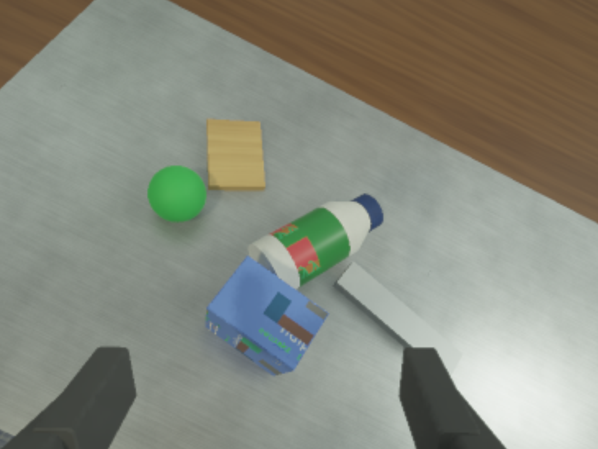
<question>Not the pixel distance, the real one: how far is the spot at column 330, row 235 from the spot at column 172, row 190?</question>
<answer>0.116 metres</answer>
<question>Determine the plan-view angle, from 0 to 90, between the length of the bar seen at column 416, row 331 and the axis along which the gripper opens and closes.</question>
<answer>39 degrees</answer>
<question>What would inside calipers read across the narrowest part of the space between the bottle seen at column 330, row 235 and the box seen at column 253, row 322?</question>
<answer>0.005 metres</answer>
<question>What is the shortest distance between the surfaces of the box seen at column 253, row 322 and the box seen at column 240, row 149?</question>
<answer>0.081 metres</answer>
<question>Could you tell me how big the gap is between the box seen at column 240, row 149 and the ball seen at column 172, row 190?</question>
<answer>0.009 metres</answer>
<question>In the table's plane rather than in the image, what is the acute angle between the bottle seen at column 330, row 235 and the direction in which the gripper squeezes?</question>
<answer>34 degrees</answer>
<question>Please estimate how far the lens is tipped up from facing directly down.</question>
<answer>27 degrees</answer>
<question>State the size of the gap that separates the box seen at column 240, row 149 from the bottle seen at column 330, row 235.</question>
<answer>0.044 metres</answer>
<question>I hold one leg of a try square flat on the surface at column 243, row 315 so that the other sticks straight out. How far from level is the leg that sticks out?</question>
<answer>90 degrees</answer>
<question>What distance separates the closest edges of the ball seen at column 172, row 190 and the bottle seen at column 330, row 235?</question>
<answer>0.046 metres</answer>
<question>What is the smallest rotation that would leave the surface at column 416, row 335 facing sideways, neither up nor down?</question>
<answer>89 degrees</answer>
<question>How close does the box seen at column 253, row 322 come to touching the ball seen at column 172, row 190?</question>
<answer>0.058 metres</answer>
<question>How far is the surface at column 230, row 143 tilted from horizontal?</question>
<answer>0 degrees</answer>
